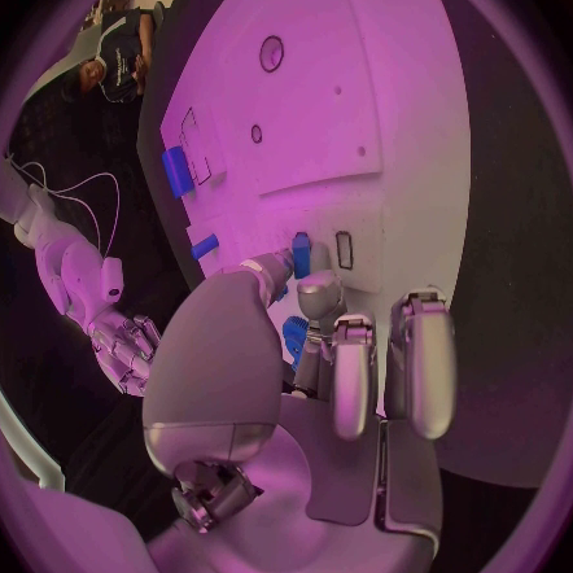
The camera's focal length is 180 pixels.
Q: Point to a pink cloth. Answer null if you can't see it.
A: null
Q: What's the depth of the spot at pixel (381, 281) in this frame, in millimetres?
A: 122
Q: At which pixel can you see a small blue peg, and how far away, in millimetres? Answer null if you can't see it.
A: (300, 252), 135 mm
